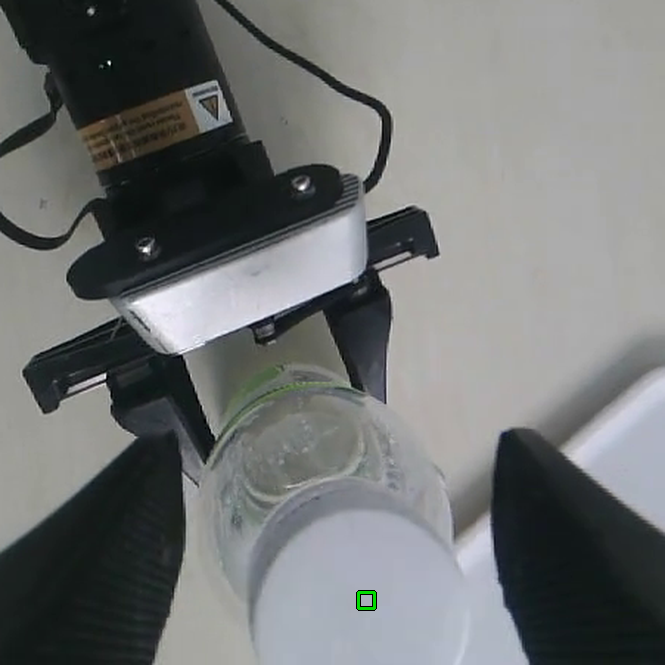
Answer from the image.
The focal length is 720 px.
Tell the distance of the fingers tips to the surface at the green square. Approx. 0.9 inches
